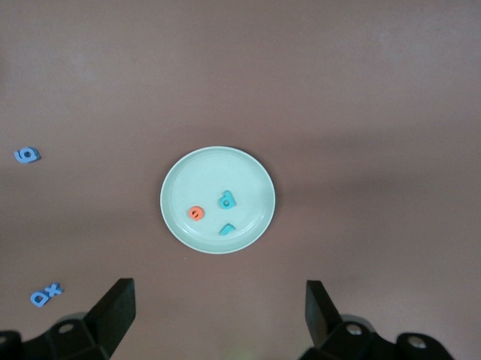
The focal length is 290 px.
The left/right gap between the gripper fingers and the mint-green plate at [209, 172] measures 4.3 centimetres to the left.
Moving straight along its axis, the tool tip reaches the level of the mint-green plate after 35.1 centimetres.
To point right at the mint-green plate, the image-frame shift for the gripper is up.
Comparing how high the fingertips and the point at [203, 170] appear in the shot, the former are lower.
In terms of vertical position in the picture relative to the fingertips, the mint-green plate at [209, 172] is further up.
